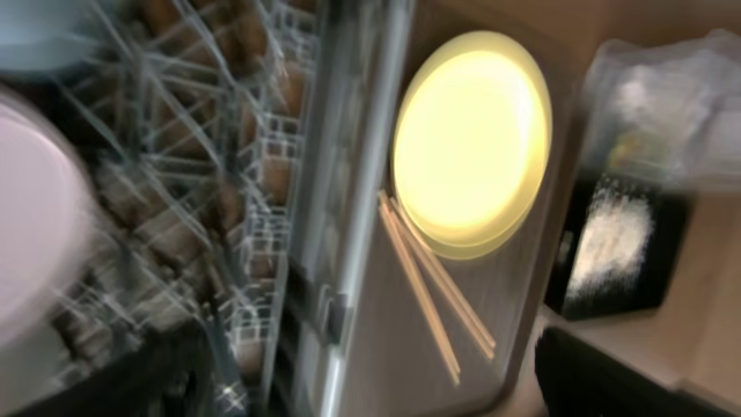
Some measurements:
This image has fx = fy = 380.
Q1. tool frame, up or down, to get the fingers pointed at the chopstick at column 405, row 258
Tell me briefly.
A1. Move down.

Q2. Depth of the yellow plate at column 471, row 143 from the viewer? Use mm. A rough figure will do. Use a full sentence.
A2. In camera coordinates, the yellow plate has a depth of 348 millimetres.

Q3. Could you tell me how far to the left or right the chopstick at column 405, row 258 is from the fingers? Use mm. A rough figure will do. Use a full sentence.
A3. Seen from the wrist camera, the chopstick at column 405, row 258 is offset from the fingertips by 30 millimetres right.

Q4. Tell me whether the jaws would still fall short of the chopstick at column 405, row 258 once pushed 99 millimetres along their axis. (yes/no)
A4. yes

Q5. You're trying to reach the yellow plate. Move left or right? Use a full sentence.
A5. Relative to the gripper, the yellow plate is on the right.

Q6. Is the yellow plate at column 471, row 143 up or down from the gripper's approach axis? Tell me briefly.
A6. You'd move down.

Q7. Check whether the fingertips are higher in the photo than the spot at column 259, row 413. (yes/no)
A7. Yes.

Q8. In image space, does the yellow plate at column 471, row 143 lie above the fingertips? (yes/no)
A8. Yes.

